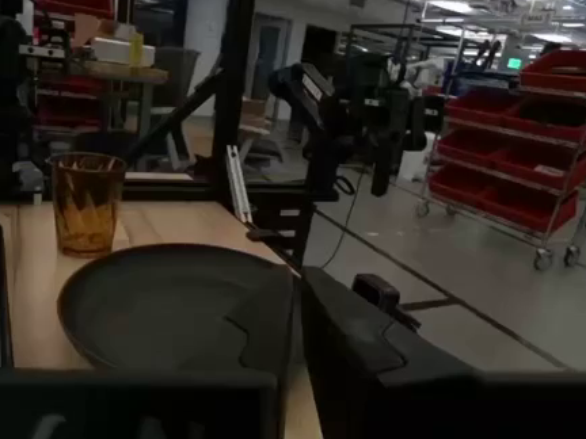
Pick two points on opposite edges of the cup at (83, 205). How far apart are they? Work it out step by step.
Physical span ≈ 7.3 cm
Endpoints: (54, 205), (118, 205)
Apparent span = 118 - 54 = 64 px
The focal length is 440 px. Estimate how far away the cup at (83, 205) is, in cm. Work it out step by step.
Depth = focal length * physical span / apparent span = 440 * 7.3 / 64 = 50.2 cm
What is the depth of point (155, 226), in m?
0.67
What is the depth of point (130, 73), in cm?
236.6
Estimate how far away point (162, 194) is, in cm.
80.1
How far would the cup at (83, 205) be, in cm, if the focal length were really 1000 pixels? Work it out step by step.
Depth = focal length * physical span / apparent span = 1000 * 7.3 / 64 = 114.1 cm
